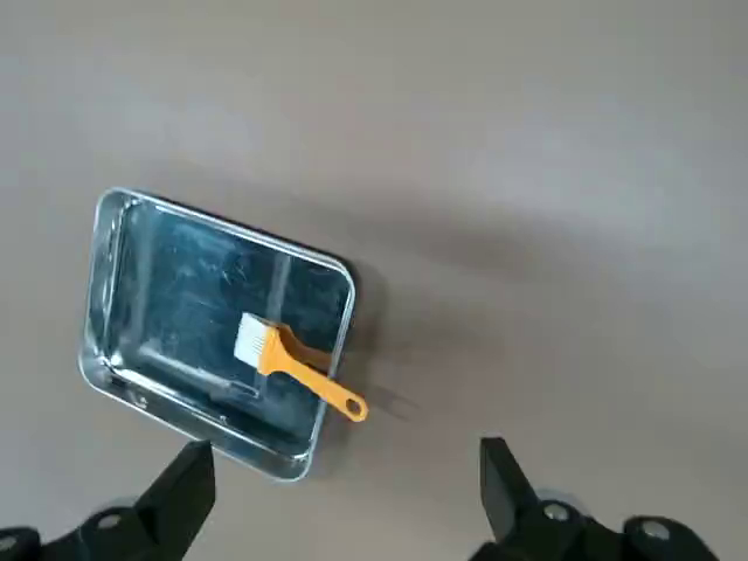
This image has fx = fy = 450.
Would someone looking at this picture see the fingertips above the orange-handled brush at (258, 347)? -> No.
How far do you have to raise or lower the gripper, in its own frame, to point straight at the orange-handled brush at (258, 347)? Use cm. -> Down 3 cm.
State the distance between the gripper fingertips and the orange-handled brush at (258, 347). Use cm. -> 27 cm.
